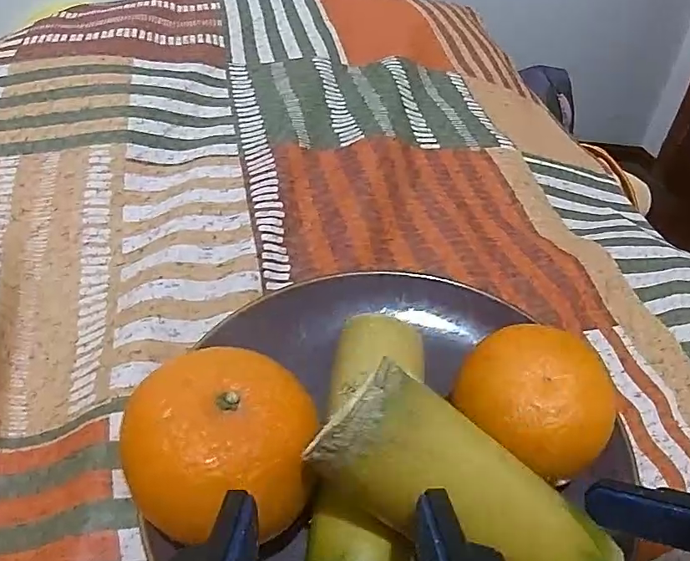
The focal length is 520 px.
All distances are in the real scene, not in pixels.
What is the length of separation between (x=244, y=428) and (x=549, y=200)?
12.04 inches

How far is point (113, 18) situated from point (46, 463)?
1.237 ft

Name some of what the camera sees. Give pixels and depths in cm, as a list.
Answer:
- bedspread (48, 253): 25.1 cm

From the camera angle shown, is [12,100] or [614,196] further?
[614,196]

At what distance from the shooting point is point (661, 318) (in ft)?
0.881

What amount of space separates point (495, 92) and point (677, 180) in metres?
1.796

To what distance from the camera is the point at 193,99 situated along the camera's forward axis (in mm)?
352

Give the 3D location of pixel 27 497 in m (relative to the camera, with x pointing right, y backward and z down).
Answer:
(-0.128, -0.163, 0.081)

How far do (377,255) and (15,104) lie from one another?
27.3 centimetres

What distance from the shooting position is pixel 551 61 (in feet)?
4.891

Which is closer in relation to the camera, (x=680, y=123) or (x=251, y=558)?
(x=251, y=558)

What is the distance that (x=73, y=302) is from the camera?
23.8cm

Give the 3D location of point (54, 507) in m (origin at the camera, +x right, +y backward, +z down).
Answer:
(-0.112, -0.158, 0.081)

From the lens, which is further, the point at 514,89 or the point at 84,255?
the point at 514,89

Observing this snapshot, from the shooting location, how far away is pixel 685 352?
9.78 inches

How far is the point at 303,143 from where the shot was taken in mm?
335

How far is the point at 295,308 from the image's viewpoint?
8.97 inches

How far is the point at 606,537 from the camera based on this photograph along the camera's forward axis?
0.451ft
